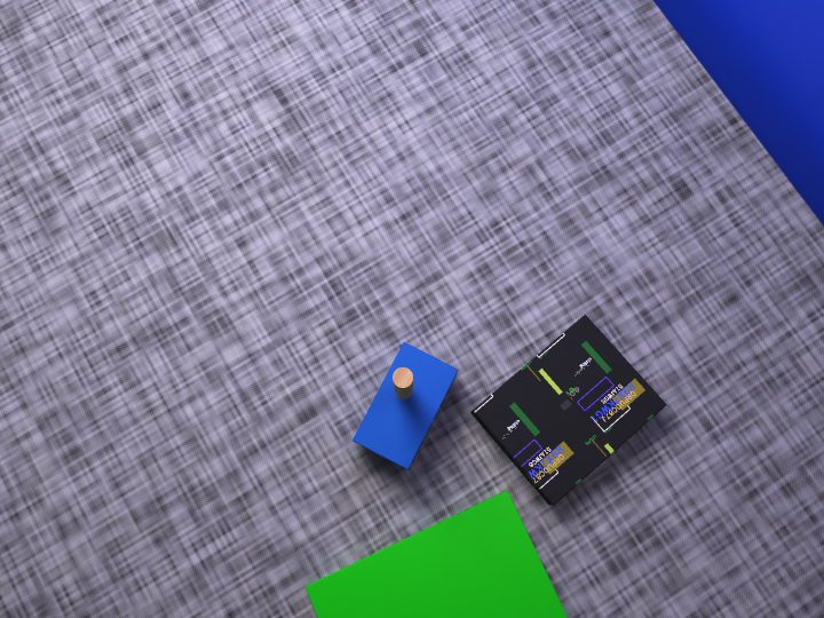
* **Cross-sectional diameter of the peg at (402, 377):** 1.2 centimeters
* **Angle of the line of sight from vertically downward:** 12°
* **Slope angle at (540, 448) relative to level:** 0°
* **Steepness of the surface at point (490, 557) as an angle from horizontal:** 0°
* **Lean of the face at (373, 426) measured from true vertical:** 90°
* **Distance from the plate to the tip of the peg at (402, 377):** 6.9 centimeters
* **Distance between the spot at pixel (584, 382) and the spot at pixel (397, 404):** 13.1 centimeters
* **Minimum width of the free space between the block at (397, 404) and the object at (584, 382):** 2.1 centimeters
